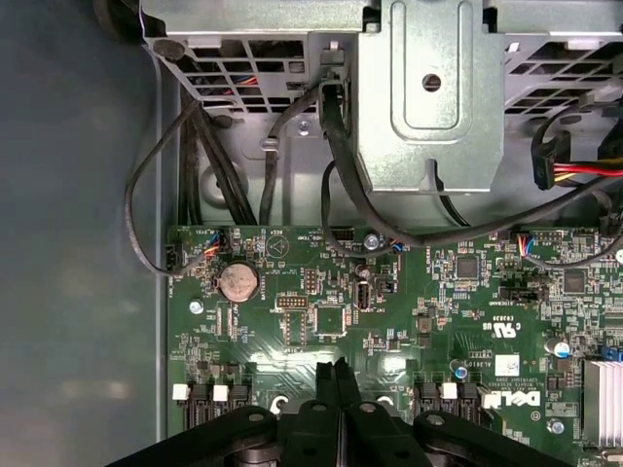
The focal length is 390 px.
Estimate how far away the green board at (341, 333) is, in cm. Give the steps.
True size ≈ 23.4 cm
Opposite edges: (168, 320), (597, 353)
Size in the image = √((597 - 168)² + (353 - 320)²) = 430 px
Distance = focal length × true size / size in the image = 390 × 23.4 / 430 = 21.2 cm
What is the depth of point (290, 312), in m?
0.209
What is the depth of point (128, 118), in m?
0.171
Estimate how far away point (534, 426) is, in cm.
20.7
